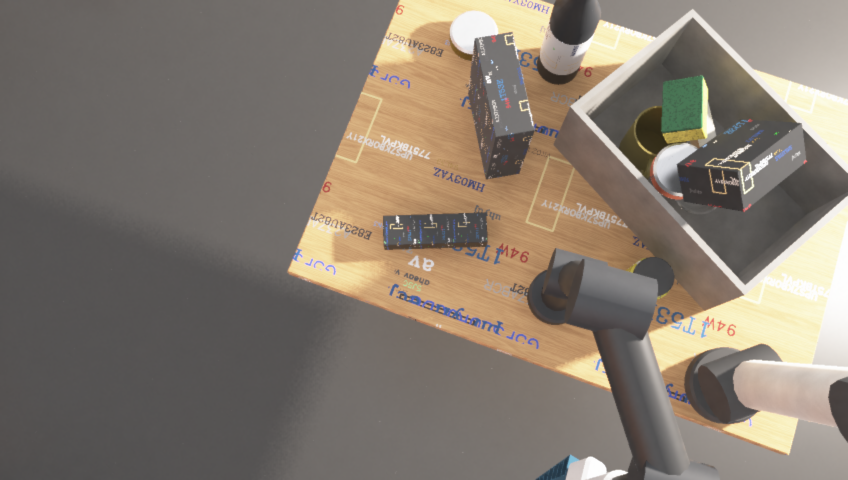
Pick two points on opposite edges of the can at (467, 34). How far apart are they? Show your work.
Physical span ~ 8.7 cm
Edge pixels: (453, 50), (486, 15)
Span in the image = sqrt((486 - 453)**2 + (50 - 15)**2) = 48 px
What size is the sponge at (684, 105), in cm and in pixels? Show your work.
Physical span ~ 10.0 cm
Edge pixels: (684, 78), (684, 140)
Span in the image = 140 - 78 = 62 px
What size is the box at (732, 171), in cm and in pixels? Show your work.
Physical span ~ 19.6 cm
Edge pixels: (689, 202), (801, 123)
Span in the image = sqrt((801 - 689)**2 + (202 - 123)**2) = 137 px
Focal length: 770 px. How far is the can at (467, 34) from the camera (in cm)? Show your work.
Distance from the camera = focal length * physical span / span in the image = 770 * 8.7 / 48 = 139.6 cm
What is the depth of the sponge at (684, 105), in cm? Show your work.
Distance from the camera = focal length * physical span / span in the image = 770 * 10.0 / 62 = 124.2 cm
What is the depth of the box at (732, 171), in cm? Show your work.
Distance from the camera = focal length * physical span / span in the image = 770 * 19.6 / 137 = 110.2 cm
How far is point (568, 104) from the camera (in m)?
1.37
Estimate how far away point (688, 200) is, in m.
1.16
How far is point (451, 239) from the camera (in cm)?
127.9
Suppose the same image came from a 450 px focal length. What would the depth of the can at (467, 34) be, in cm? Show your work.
Distance from the camera = focal length * physical span / span in the image = 450 * 8.7 / 48 = 81.6 cm
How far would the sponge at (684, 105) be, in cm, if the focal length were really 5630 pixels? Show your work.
Distance from the camera = focal length * physical span / span in the image = 5630 * 10.0 / 62 = 908.1 cm
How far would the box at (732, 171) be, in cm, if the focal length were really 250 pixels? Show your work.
Distance from the camera = focal length * physical span / span in the image = 250 * 19.6 / 137 = 35.8 cm
